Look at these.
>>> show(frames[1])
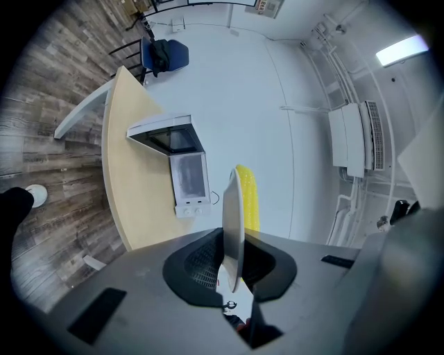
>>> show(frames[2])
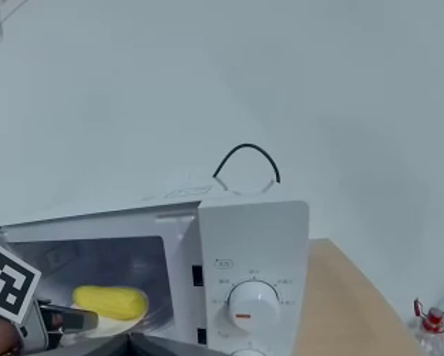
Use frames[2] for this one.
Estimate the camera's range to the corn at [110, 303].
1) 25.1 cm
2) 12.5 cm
1) 25.1 cm

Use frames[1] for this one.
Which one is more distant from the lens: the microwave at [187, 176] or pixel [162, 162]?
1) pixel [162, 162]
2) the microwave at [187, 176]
2) the microwave at [187, 176]

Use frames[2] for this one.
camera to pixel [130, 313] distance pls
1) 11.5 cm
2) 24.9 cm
2) 24.9 cm

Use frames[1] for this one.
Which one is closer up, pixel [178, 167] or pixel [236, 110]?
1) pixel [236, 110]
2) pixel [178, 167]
2) pixel [178, 167]

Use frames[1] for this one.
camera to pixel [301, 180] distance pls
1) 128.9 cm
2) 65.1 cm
1) 128.9 cm

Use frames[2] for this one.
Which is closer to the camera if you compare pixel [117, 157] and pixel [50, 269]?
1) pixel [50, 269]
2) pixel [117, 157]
1) pixel [50, 269]

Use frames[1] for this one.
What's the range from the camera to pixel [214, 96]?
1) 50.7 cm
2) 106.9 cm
2) 106.9 cm

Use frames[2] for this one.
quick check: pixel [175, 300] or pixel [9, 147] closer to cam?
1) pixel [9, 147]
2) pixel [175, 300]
2) pixel [175, 300]

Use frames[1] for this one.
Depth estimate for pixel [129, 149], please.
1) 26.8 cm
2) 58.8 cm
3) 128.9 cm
1) 26.8 cm

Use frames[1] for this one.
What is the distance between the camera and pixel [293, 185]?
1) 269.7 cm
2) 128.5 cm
2) 128.5 cm

